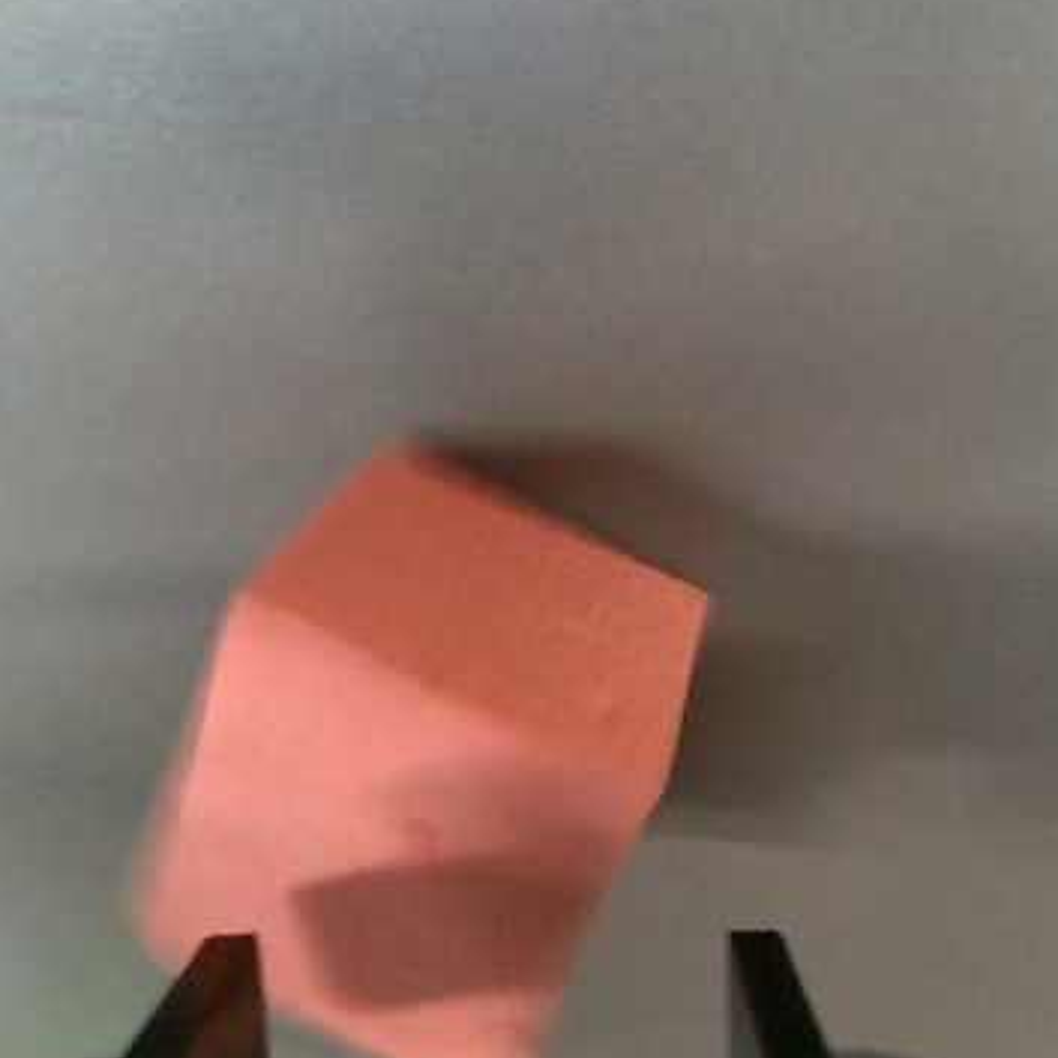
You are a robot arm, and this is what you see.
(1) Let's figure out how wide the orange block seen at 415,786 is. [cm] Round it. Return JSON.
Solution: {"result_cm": 6}
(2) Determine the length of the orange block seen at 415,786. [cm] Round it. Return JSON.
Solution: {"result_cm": 9}
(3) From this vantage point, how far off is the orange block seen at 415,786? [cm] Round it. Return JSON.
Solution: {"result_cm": 15}
